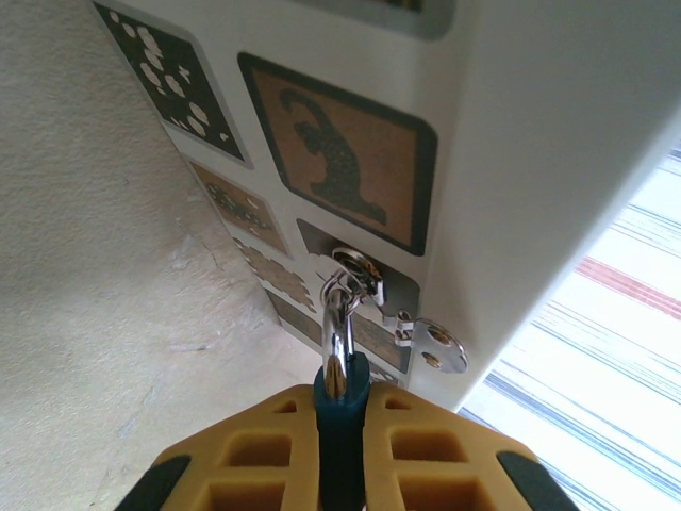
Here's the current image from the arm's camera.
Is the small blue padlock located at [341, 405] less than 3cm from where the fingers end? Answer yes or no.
Yes

